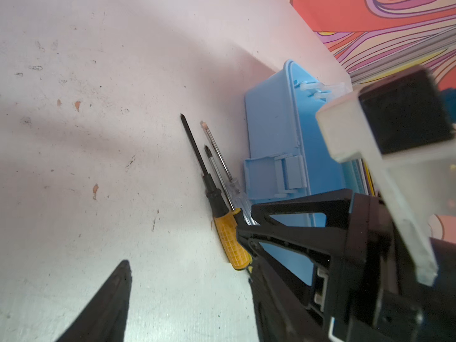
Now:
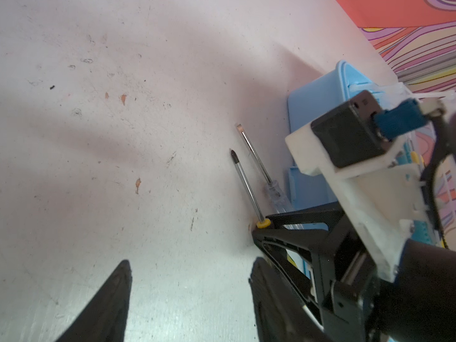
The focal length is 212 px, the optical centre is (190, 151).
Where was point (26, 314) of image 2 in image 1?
out of view
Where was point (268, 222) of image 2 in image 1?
[228, 217]
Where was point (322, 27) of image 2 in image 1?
[280, 32]
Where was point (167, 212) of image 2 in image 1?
[127, 216]
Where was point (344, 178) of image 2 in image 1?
moved
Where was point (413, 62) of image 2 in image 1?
[362, 63]
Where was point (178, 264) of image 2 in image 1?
[140, 265]
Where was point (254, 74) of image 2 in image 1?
[213, 77]
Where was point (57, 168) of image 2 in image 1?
[4, 179]
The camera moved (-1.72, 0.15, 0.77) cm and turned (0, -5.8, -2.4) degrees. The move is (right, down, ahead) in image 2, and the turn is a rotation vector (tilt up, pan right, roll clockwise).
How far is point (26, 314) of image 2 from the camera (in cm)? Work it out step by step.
In image 1: out of view, so can't triangulate
Depth ≈ 11.5 cm
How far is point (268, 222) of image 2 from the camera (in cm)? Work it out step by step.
In image 1: (228, 217)
Lens distortion: small, but non-square pixels can throw off triangulation
Depth ≈ 21.3 cm
